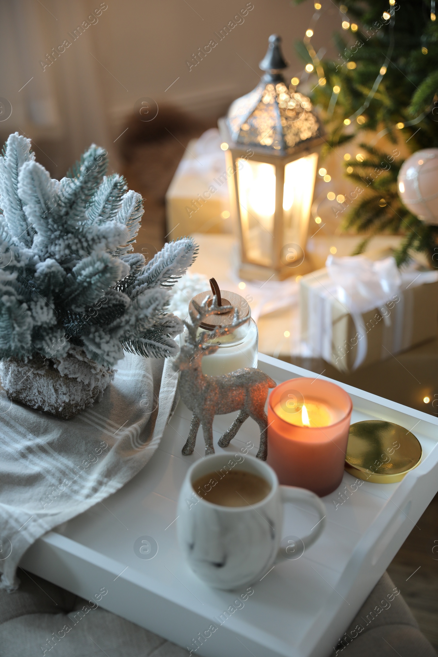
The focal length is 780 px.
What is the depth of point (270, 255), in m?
1.361
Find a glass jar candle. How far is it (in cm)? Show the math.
Position in the image: (232, 342)
Edge pixels: (215, 281), (233, 371)
Span in the image = √((233 - 215)² + (371 - 281)²) = 92 px
True span ≈ 9.1 cm
Depth = focal length · true span / span in the image = 780 · 9.1 / 92 = 77.2 cm
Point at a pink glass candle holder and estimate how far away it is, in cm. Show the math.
Position in the image: (309, 434)
Edge pixels: (307, 378), (310, 490)
Span in the image = √((310 - 307)² + (490 - 378)²) = 112 px
True span ≈ 10.0 cm
Depth = focal length · true span / span in the image = 780 · 10.0 / 112 = 69.6 cm
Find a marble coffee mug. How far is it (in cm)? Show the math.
Position in the image: (237, 528)
Edge pixels: (183, 552), (307, 490)
Span in the image = √((307 - 183)² + (552 - 490)²) = 139 px
True span ≈ 10.7 cm
Depth = focal length · true span / span in the image = 780 · 10.7 / 139 = 60.0 cm
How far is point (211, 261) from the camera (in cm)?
148.0
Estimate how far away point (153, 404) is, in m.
0.801
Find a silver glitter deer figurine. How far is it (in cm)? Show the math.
Position in the image: (219, 387)
Edge pixels: (194, 301), (257, 458)
Span in the image = √((257 - 194)² + (458 - 301)²) = 169 px
True span ≈ 15.4 cm
Depth = focal length · true span / span in the image = 780 · 15.4 / 169 = 71.1 cm
